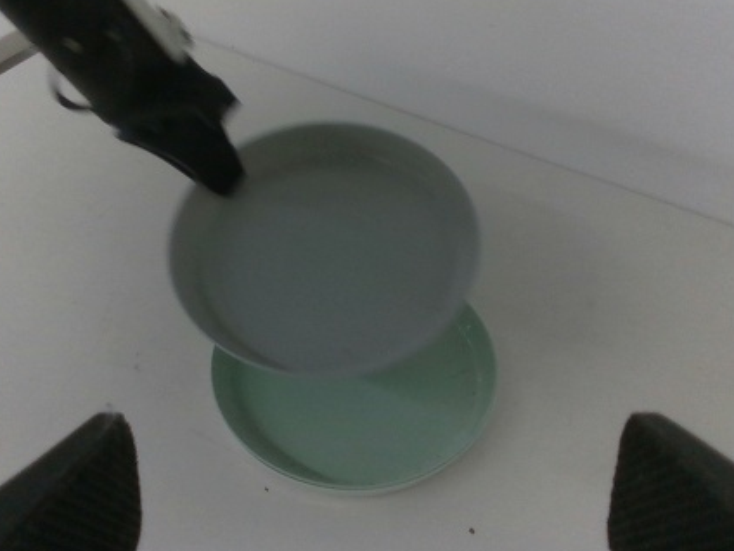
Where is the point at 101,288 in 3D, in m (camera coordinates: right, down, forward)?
(-0.199, 0.010, 0.579)

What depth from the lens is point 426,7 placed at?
667 millimetres

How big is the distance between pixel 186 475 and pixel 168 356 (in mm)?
94

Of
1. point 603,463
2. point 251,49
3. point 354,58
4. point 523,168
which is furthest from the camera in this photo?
point 251,49

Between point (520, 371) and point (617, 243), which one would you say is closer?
point (520, 371)

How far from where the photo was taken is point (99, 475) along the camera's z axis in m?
0.099

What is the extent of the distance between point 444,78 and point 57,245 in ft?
1.182

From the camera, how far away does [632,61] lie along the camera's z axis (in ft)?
1.967

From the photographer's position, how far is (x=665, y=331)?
0.569m

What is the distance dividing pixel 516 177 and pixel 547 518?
1.009 feet

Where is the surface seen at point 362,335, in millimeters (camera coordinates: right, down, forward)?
(-3, 35, 455)

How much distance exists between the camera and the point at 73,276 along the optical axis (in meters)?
0.586

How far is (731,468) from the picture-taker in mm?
100

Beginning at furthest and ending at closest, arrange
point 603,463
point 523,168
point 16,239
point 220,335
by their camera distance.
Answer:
point 523,168
point 16,239
point 603,463
point 220,335

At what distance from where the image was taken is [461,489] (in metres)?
0.479

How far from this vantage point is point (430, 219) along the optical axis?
0.499 m

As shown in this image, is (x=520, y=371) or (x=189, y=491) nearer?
(x=189, y=491)

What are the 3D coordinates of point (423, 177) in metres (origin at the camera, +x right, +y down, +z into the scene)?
(0.036, -0.064, 0.509)

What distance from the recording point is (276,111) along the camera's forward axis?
0.734 m

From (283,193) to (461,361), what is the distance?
168mm

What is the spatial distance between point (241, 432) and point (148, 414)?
7.0 centimetres

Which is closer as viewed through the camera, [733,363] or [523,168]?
[733,363]

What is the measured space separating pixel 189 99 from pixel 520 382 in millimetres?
284
